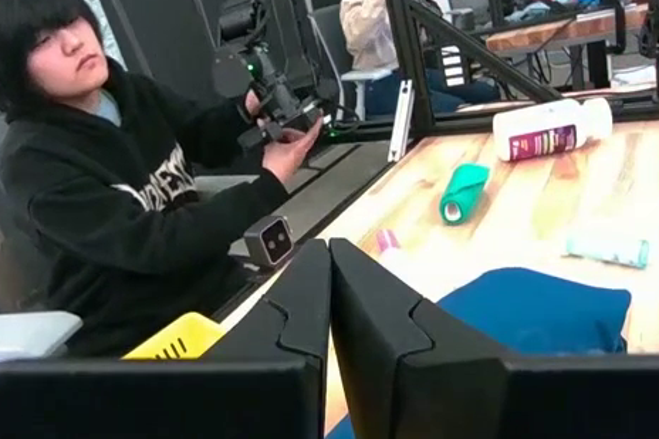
is the bottle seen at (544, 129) more than 10 centimeters across
[a] Yes [b] No
[b] No
Which way along the image's horizontal axis does the yellow basket seen at (191, 333) need to go to meet the cap seen at (598, 112)? Choose left or right.
[a] left [b] right
[b] right
Imagine the robot picked up the yellow basket seen at (191, 333) and placed it at the cap seen at (598, 112). Would it have moved the object closer to the camera or farther from the camera?
[a] farther [b] closer
[a] farther
